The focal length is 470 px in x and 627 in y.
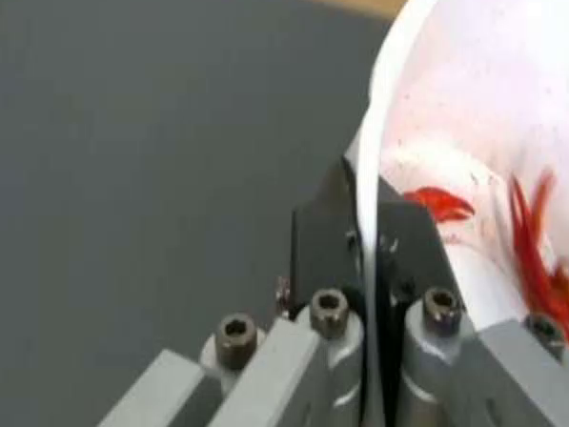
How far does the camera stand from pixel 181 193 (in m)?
0.313

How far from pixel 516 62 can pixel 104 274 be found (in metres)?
0.238

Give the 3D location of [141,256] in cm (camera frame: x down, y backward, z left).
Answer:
(1.9, -28.8, 8.6)

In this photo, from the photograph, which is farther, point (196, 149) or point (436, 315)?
point (196, 149)

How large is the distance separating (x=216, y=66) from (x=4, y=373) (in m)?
0.214

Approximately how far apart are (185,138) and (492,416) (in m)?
0.282

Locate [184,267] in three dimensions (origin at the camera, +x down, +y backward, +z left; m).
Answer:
(0.024, -0.291, 0.061)

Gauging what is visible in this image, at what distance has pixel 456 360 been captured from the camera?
3.55 inches

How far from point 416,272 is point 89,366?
0.677 feet

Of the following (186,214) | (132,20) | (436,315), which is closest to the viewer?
(436,315)

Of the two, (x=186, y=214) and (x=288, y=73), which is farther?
(x=288, y=73)

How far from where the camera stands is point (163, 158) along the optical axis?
12.68 inches

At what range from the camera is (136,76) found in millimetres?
349

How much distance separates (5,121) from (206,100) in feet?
0.431

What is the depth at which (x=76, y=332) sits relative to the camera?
0.262 metres

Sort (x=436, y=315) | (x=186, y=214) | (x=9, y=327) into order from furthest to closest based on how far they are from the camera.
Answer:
(x=186, y=214), (x=9, y=327), (x=436, y=315)

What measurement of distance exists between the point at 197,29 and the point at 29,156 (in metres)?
0.150

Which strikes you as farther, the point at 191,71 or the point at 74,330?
the point at 191,71

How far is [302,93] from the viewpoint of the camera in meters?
0.375

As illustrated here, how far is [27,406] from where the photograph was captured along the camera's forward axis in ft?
0.792

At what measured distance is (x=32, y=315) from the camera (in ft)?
0.855

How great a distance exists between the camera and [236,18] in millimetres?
400

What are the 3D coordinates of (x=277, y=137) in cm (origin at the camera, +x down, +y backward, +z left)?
(-4.3, -35.1, 0.4)
